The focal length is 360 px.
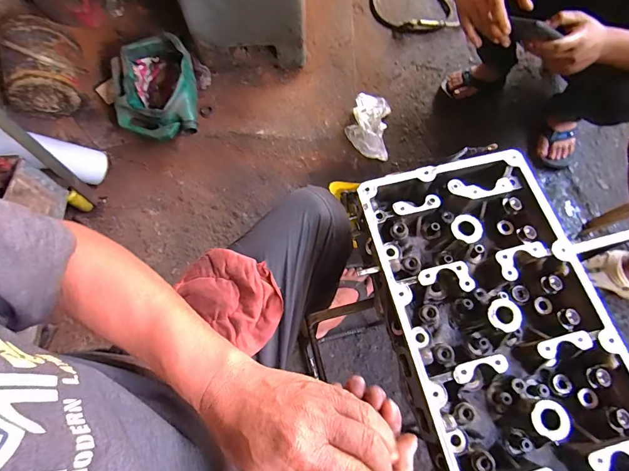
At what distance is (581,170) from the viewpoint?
1.08 meters

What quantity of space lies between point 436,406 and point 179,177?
37.04 inches

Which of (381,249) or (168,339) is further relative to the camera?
(381,249)

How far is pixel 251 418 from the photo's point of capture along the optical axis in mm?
261

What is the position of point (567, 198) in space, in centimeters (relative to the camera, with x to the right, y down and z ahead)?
(73.3, -10.8, 105.6)

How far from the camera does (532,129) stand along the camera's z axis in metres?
1.10

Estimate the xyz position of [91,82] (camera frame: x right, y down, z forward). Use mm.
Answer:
(-675, -465, 1102)

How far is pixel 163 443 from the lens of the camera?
0.29 m

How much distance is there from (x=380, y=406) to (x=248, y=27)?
3.436ft

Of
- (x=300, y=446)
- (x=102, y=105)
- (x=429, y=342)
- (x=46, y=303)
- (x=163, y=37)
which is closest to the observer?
(x=300, y=446)

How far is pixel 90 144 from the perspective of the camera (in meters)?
1.06

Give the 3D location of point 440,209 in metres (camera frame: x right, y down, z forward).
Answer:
(0.165, -0.034, 0.477)

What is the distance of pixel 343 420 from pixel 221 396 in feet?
0.32

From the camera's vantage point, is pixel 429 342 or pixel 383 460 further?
pixel 429 342

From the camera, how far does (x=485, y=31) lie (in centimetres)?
64.9

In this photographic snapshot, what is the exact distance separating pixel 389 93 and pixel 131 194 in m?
0.87

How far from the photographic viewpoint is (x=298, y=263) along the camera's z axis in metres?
0.49

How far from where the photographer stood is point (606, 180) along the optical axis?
3.553ft

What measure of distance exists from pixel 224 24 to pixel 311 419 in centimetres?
106.3

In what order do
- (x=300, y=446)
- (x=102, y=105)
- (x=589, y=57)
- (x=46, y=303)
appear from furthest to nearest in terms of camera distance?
(x=102, y=105) → (x=589, y=57) → (x=46, y=303) → (x=300, y=446)

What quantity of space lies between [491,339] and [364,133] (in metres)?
0.75

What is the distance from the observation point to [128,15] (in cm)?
123.6

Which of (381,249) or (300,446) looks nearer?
(300,446)
